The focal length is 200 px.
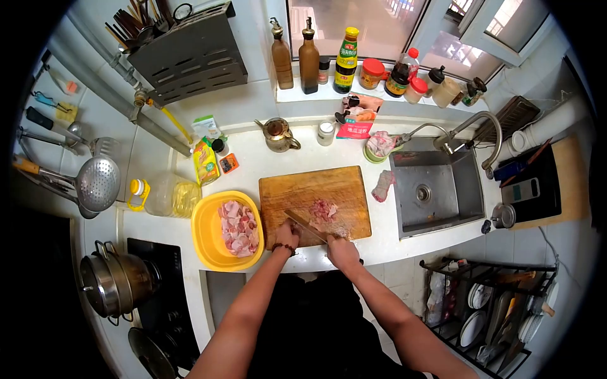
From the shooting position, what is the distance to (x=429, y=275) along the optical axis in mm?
1212

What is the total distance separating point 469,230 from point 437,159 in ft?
1.388

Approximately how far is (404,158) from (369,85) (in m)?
0.400

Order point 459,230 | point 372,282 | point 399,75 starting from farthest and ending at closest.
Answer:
point 459,230 → point 399,75 → point 372,282

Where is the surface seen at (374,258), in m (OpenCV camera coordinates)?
(0.255, 0.280, 0.678)

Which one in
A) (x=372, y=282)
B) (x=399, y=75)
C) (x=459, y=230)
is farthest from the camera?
(x=459, y=230)

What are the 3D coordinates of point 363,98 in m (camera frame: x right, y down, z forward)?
(0.196, -0.306, 0.621)

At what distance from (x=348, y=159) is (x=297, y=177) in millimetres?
215

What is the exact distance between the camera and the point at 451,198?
0.911 m

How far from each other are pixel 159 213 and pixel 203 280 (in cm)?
37.9

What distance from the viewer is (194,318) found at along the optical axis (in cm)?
61.8

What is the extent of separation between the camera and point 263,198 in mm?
705

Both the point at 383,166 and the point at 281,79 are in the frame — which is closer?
the point at 281,79

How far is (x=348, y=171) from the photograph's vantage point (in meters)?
0.723

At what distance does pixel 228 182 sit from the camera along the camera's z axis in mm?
725

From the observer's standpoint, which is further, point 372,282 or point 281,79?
point 281,79

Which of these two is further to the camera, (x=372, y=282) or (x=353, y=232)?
(x=353, y=232)

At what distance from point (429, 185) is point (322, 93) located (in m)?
0.768

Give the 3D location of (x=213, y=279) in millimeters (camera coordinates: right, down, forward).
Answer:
(-445, 445, 756)

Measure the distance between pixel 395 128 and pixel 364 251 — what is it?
54.0cm

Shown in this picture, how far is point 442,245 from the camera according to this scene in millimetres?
670

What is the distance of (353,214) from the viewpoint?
68.8 cm

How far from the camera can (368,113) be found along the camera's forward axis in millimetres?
659
